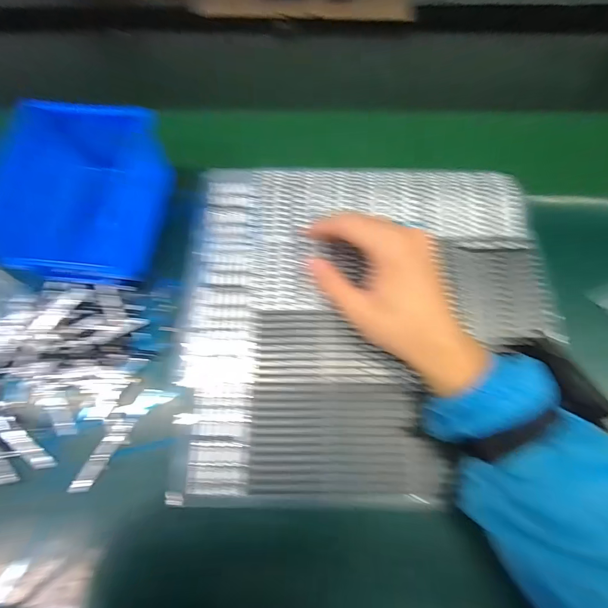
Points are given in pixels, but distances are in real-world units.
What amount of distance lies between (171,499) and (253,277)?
185 millimetres

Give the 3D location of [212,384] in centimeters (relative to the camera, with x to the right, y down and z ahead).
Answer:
(-7.4, 6.5, 26.3)

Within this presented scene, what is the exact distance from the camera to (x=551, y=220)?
0.312 m

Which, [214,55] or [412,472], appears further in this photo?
[214,55]

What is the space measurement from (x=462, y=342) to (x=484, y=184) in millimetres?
187

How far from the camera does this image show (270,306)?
0.933 ft

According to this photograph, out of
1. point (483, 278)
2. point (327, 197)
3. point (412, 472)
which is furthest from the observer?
point (327, 197)

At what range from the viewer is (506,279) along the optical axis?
0.939ft

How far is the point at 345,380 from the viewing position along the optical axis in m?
0.263

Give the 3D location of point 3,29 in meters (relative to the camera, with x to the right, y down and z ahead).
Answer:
(-0.395, -0.361, 0.426)

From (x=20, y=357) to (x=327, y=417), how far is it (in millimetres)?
261

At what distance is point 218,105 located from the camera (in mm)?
504

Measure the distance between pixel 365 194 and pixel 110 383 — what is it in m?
0.283

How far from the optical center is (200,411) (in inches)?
10.12

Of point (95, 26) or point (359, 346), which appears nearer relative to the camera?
point (359, 346)

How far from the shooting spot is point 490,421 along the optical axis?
19.6 cm

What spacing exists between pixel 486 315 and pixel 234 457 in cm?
23.7

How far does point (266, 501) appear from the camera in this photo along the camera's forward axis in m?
0.240

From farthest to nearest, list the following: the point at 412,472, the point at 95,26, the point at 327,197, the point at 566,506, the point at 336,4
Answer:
the point at 336,4 → the point at 95,26 → the point at 327,197 → the point at 412,472 → the point at 566,506

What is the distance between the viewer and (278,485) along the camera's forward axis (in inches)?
9.60

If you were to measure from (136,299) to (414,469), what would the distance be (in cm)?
27.2

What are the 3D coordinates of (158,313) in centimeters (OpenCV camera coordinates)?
(-12.9, 0.8, 28.8)

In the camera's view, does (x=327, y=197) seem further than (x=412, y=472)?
Yes
